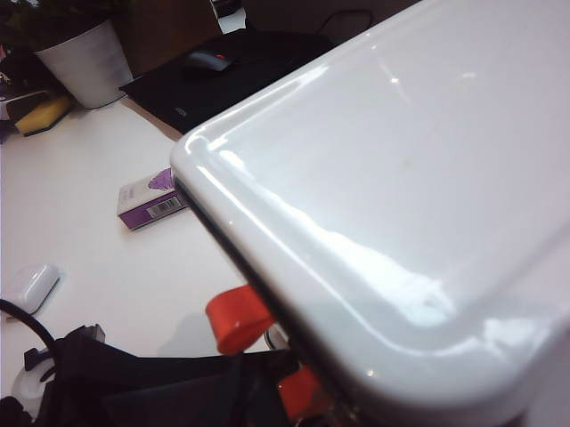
Determine the axial distance between the fingertips and the box at (151, 200).
=> approximately 282 millimetres
Side of the box at (151, 200) with respect to the end effector: left or right?
=> left
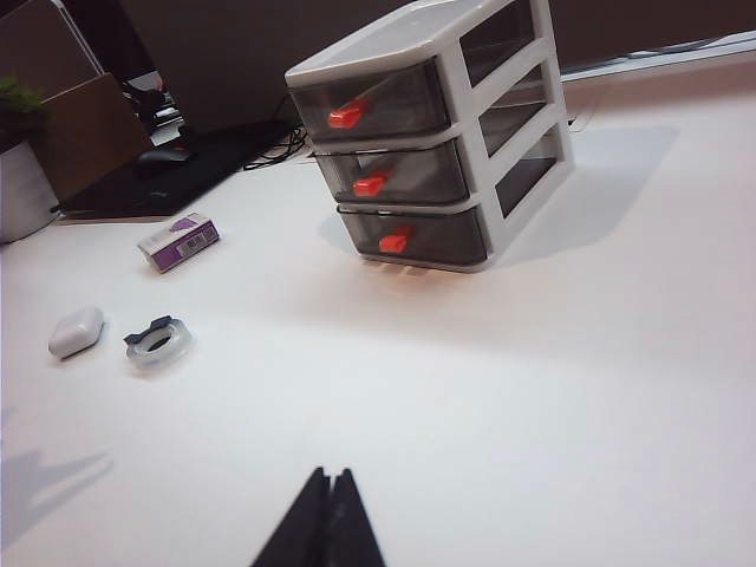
Determine the axial distance between the fingertips and the drawer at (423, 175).
=> approximately 281 millimetres
Side of the drawer with respect to the end effector: left or right?
=> right
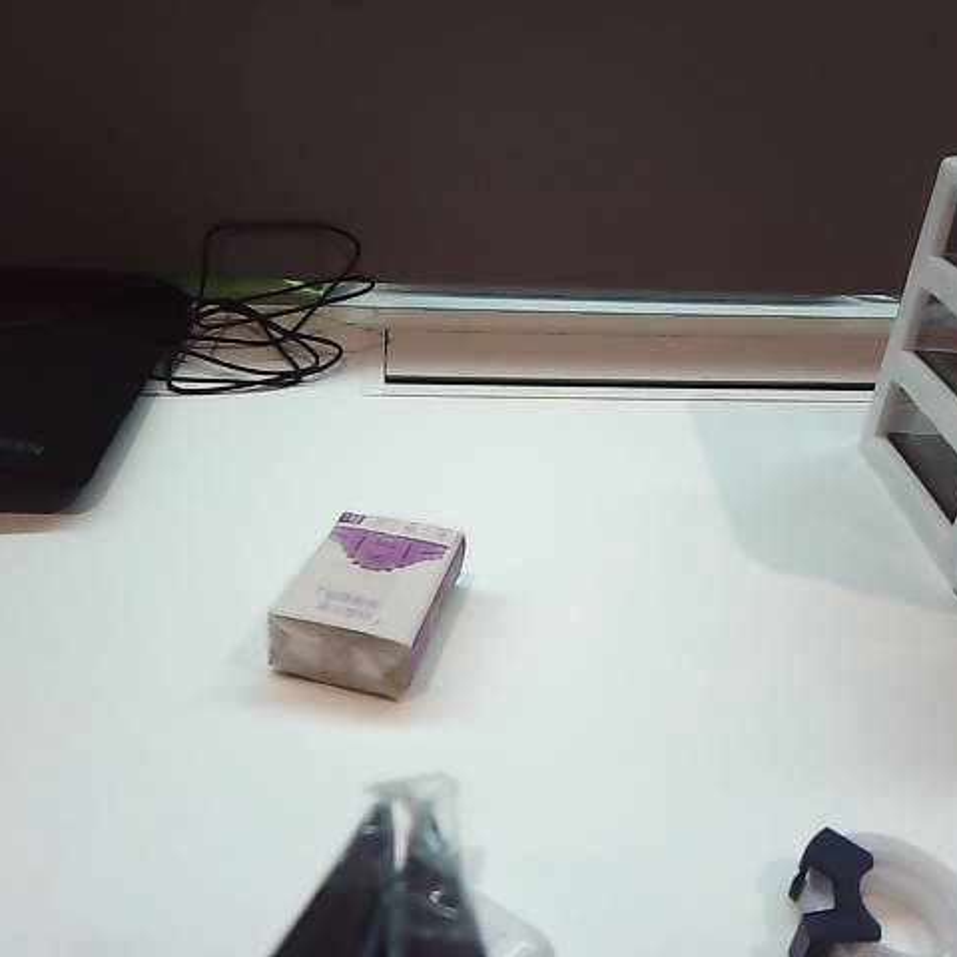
Determine the axial distance between the fingertips and the white-and-purple box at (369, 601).
=> approximately 205 millimetres
Side of the white-and-purple box with respect to the end effector: left or right?
=> left
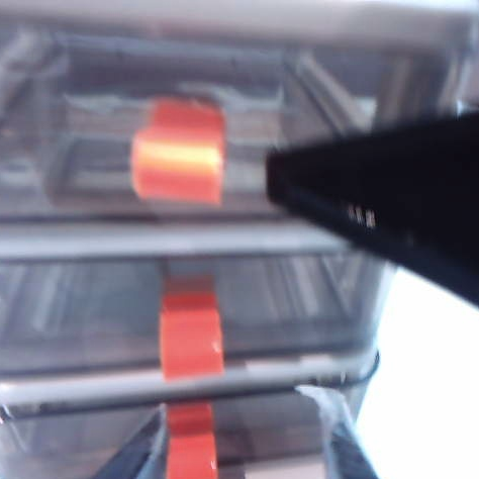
Determine the axial distance between the fingertips and the drawer at (82, 302).
=> approximately 37 millimetres
Side of the drawer at (82, 302) with respect to the end effector: left or right?
=> left
